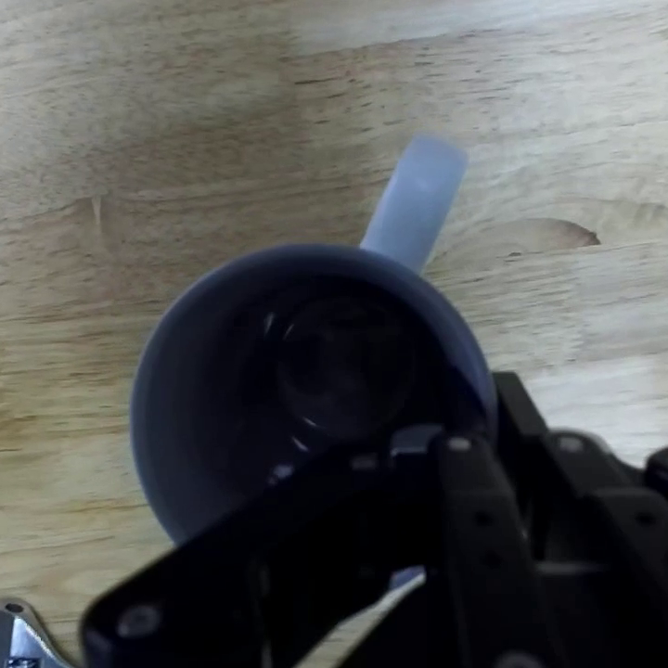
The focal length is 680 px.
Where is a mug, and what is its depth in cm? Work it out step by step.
Pixel: (168, 409)
Opposite edges: (131, 399), (441, 295)
Size in the image = √((441 - 131)² + (399 - 295)²) = 327 px
Real size ≈ 7.5 cm
Distance = focal length × real size / size in the image = 680 × 7.5 / 327 = 15.6 cm
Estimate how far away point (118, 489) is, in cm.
31.3
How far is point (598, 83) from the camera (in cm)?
30.0
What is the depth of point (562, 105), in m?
0.301
